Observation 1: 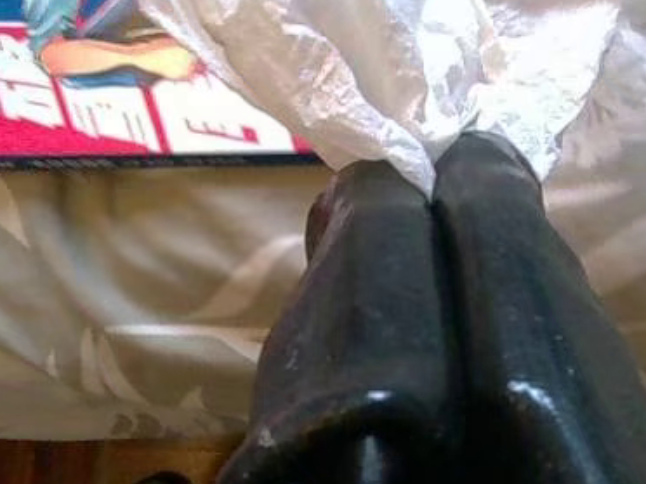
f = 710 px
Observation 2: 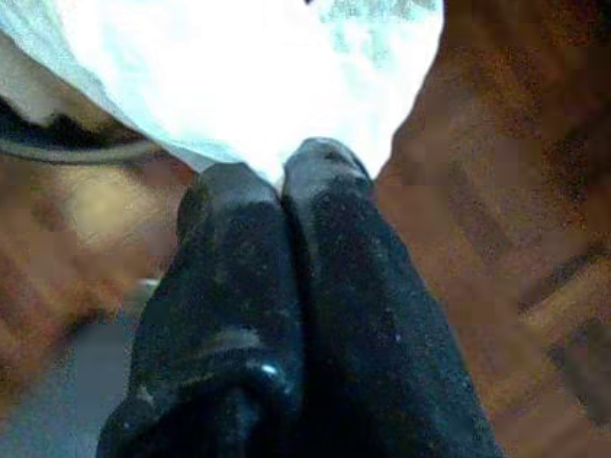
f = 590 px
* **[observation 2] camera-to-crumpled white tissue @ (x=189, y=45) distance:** 8.3 centimetres
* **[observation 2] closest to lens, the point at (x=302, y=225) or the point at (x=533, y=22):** the point at (x=302, y=225)
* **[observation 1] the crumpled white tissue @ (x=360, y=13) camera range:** 9.1 centimetres
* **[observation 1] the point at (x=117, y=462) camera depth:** 75.0 centimetres
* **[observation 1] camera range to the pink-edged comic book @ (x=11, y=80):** 24.9 centimetres
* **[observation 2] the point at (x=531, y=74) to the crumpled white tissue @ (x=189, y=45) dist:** 66.7 centimetres
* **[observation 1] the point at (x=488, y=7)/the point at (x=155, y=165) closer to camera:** the point at (x=488, y=7)
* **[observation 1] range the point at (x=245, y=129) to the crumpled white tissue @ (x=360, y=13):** 14.8 centimetres
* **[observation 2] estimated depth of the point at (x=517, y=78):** 67.4 centimetres
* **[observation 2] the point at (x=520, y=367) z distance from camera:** 70.0 centimetres
